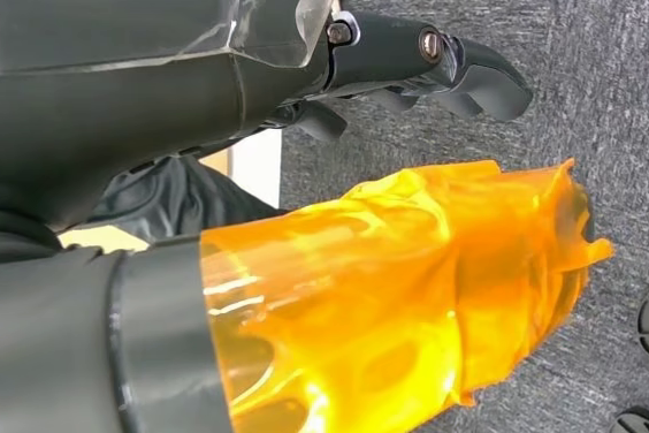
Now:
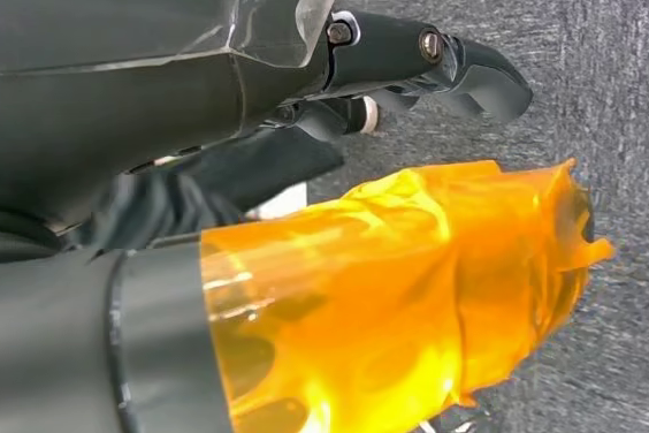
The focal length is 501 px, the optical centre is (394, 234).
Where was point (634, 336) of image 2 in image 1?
[586, 319]
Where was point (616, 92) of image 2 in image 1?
[596, 83]
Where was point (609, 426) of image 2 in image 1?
[554, 400]
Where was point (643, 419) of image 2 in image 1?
[586, 396]
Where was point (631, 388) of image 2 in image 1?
[578, 367]
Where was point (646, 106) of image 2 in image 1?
[623, 100]
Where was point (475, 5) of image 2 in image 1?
out of view
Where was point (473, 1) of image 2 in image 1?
out of view
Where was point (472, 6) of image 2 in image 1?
out of view
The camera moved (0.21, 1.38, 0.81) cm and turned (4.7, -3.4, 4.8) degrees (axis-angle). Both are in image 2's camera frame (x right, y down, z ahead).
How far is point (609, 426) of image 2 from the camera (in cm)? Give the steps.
In image 1: (554, 400)
Lens distortion: small
Without the rotation = (554, 400) rotated by (-4.7, 3.4, -4.8) degrees = (609, 435)
Shift in y = 435 − 426 = 9 px, too small to triangulate
Depth by eye ≈ 68.2 cm
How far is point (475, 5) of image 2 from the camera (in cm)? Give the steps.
In image 1: out of view, so can't triangulate
Depth by eye ≈ 71.5 cm
